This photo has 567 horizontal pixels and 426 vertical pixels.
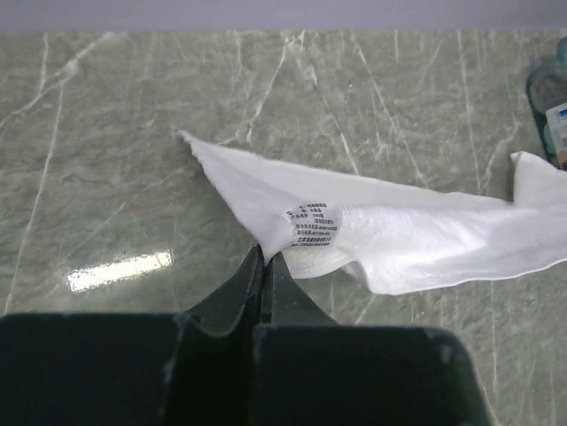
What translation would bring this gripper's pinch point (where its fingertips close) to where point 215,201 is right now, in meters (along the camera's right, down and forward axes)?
(-0.075, -0.035, 0.276)

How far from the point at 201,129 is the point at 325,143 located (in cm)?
17.4

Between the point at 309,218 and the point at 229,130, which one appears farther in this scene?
the point at 229,130

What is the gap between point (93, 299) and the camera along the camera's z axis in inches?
14.22

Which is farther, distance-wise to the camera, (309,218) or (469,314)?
(469,314)

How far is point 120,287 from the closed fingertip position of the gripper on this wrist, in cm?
28.6

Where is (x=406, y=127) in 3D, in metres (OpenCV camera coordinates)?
(0.198, -0.140, 0.552)

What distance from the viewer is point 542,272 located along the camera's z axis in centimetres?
60.3

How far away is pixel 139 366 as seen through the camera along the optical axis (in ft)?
0.102

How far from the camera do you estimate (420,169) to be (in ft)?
1.793

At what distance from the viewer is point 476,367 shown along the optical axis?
20.34 inches

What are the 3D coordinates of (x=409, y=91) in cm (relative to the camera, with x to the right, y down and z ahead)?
(21.0, -20.3, 56.8)

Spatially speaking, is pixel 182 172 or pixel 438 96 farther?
pixel 438 96

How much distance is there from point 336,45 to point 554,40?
1.820 feet

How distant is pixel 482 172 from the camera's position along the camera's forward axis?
0.594m

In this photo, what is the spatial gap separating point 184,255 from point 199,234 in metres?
0.029

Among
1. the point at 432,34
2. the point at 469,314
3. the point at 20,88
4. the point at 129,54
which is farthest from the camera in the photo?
the point at 432,34

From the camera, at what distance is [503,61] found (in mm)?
668

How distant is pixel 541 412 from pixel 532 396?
0.097 ft

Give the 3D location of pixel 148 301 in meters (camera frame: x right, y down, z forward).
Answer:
(-0.147, 0.094, 0.379)

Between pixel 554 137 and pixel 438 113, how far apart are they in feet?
0.819

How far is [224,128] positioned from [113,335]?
434mm

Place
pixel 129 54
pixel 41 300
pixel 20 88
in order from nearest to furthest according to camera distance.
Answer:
pixel 41 300 < pixel 20 88 < pixel 129 54

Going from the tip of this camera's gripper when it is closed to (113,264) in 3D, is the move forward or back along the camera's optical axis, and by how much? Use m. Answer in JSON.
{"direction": "forward", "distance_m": 0.225}

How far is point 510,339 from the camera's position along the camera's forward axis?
0.550m

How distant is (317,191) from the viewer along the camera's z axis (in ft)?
1.505

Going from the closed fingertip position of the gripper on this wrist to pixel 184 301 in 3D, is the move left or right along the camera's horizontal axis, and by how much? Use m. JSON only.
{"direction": "left", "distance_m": 0.105}
